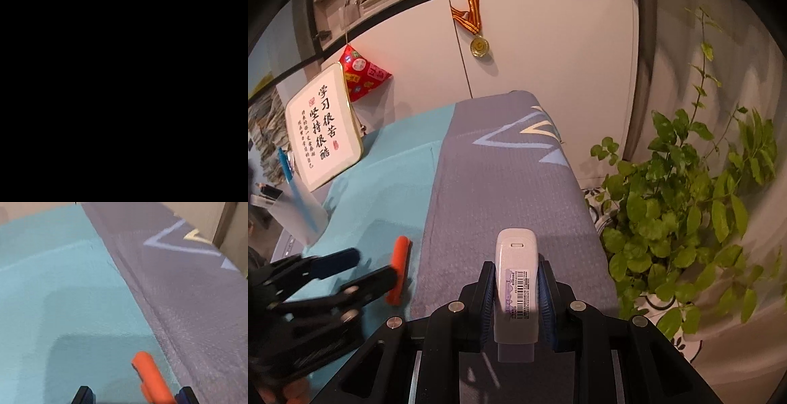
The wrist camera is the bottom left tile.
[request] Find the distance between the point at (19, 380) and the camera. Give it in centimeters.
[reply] 12.9cm
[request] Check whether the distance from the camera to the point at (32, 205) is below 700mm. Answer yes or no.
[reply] yes
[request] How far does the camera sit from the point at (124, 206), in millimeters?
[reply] 353mm
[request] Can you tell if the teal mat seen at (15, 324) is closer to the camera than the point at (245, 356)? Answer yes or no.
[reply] no
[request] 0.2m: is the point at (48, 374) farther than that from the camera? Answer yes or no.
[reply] no
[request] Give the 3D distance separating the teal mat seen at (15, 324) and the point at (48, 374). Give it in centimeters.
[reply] 6.4cm
